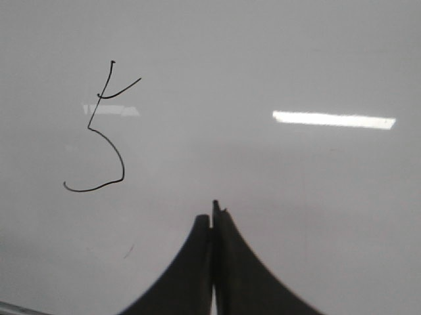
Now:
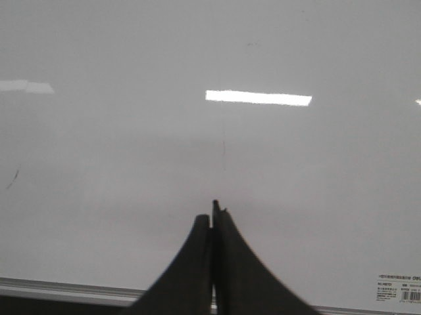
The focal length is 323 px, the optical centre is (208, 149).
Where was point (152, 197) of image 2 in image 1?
hidden
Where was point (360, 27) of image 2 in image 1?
out of view
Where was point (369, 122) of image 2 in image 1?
out of view
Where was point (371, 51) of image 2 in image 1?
out of view
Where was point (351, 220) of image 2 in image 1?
out of view
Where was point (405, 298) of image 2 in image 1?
out of view
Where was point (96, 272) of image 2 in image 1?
out of view
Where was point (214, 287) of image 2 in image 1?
on the gripper
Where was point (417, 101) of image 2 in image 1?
out of view
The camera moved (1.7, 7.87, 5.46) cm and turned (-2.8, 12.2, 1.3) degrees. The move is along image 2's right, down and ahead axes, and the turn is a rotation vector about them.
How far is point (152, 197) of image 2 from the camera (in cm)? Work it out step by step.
Same point in image 1: hidden, so can't triangulate
Depth by eye: about 31.6 cm
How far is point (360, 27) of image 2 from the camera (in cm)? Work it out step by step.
Same point in image 1: out of view, so can't triangulate
Depth by eye: about 29.1 cm
